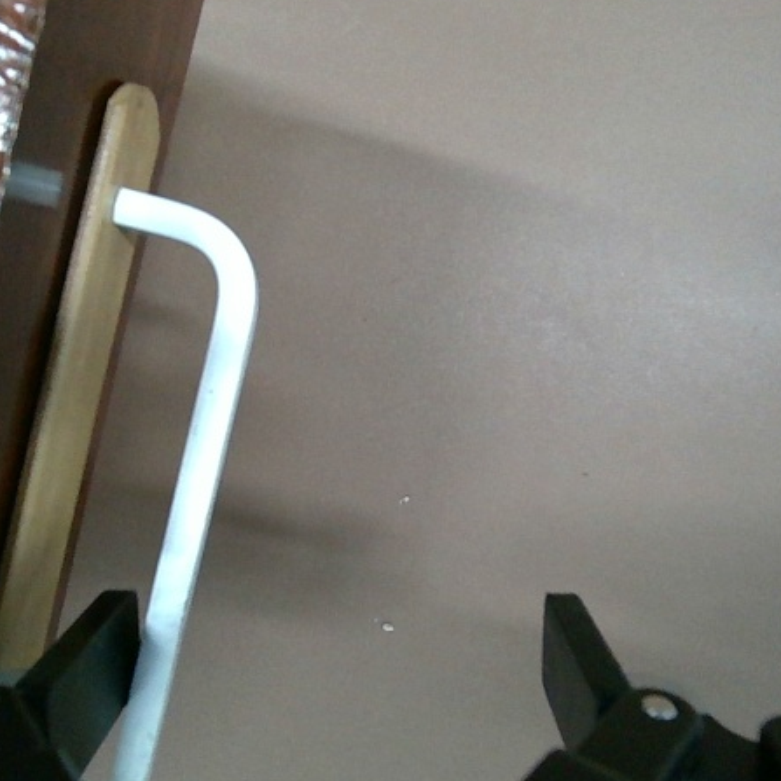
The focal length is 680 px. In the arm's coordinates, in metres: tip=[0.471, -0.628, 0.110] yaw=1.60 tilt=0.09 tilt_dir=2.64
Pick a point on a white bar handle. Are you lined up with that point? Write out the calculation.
White bar handle: at (142, 212)
Going straight down, the gripper lands at: (349, 517)
Offset right in the picture ≈ -0.037 m
Offset up in the picture ≈ 0.096 m
Picture right, in the arm's axes = (cos(yaw), sin(yaw)) = (cos(1.60), sin(1.60)) = (-0.029, 1.000)
Picture up, in the arm's axes = (-sin(yaw), cos(yaw)) = (-1.000, -0.029)
Move = offset right × picture right + offset up × picture up = -0.037 × (-0.029, 1.000) + 0.096 × (-1.000, -0.029) = (-0.095, -0.040) m
Goal = tip + move = (0.471, -0.628) + (-0.095, -0.040) = (0.376, -0.668) m
Length of the move = √((-0.095)² + (-0.040)²) = 0.103 m
Lined up (within 0.02 m)? 0.103 ≥ 0.02, so no
